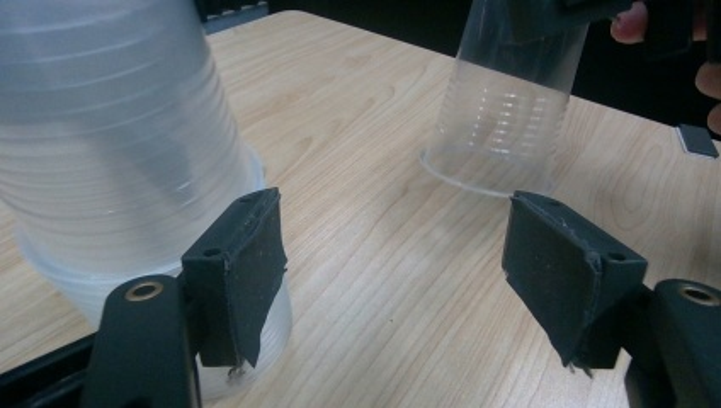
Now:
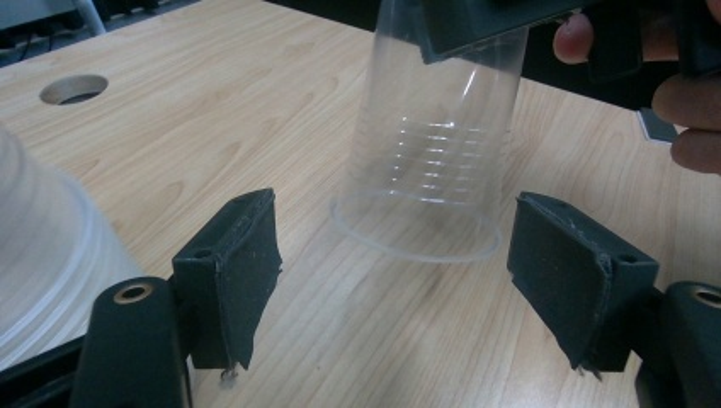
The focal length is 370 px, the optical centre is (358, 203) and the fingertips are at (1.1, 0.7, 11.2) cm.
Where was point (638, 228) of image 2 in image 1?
[675, 229]
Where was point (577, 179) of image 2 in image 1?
[617, 183]
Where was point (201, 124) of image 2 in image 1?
[277, 121]
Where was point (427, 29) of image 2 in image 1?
[510, 23]
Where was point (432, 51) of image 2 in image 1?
[514, 40]
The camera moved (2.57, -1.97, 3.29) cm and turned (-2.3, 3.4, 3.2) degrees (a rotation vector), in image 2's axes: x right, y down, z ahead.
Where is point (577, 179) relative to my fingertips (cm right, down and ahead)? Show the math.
In image 1: (617, 183)
Lens distortion: small
Corrected for the turn = (617, 183) rotated by (2.3, -3.4, -3.2) degrees = (585, 156)
Shift in y = 156 - 179 = -23 px
Pixels from centre = 156 - 203 = -47 px
Depth = (focal length · move down - pixels from centre · move ahead) / shift = (370 · (-1.97) - (-47) · 3.29) / (-23) = (-728.9 - (-154.63)) / (-23) = -574.27 / (-23) = 25.0 cm
Right of the camera = (x - centre x) · depth / focal length = (577 - 358) · 25.0 / 370 = 14.8 cm
Down from the camera = (y - centre y) · depth / focal length = (179 - 203) · 25.0 / 370 = -1.6 cm
From the fingertips = (right, down, depth) - fingertips = (14.8, -1.6, 25.0) - (1.1, 0.7, 11.2) = (13.7, -2.3, 13.8) cm
Between the fingers? no
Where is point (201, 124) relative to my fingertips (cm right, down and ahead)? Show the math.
In image 1: (277, 121)
Lens distortion: small
Corrected for the turn = (277, 121) rotated by (2.3, -3.4, -3.2) degrees = (248, 109)
Shift in x = 248 - 201 = 47 px
Pixels from centre = 248 - 358 = -110 px
Depth = (focal length · move right - pixels from centre · move ahead) / shift = (370 · 2.57 - (-110) · 3.29) / 47 = (950.9 - (-361.9)) / 47 = 1312.8 / 47 = 27.9 cm
Right of the camera ≈ -12.0 cm
Down from the camera ≈ -6.0 cm
From the fingertips = (right, down, depth) - fingertips = (-12.0, -6.0, 27.9) - (1.1, 0.7, 11.2) = (-13.1, -6.7, 16.7) cm
Between the fingers? no
